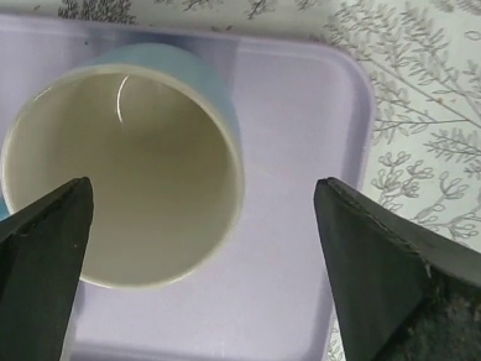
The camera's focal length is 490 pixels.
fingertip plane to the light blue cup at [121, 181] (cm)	4.4
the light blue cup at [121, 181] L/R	left
